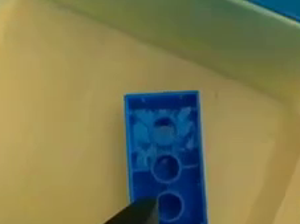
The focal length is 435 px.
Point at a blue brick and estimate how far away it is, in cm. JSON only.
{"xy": [167, 166], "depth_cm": 18.4}
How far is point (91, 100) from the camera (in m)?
0.20
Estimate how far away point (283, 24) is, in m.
0.14
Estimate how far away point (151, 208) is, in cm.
9.5
